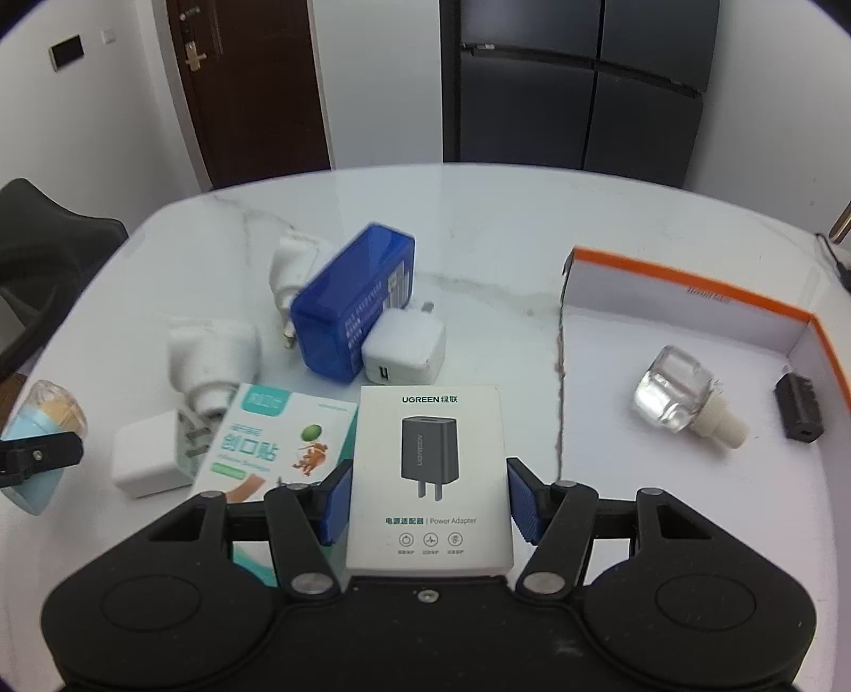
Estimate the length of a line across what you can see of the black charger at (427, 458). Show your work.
Real span ≈ 1.9 cm
Endpoints: (401, 458), (458, 458)
Span in pixels = 458 - 401 = 57 px
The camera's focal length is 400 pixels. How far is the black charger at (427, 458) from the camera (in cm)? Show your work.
Depth = focal length · real span / span in pixels = 400 · 1.9 / 57 = 13.3 cm
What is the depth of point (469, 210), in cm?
36.0
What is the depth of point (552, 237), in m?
0.330
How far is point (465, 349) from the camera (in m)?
0.250
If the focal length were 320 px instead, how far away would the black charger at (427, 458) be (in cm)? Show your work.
Depth = focal length · real span / span in pixels = 320 · 1.9 / 57 = 10.7 cm
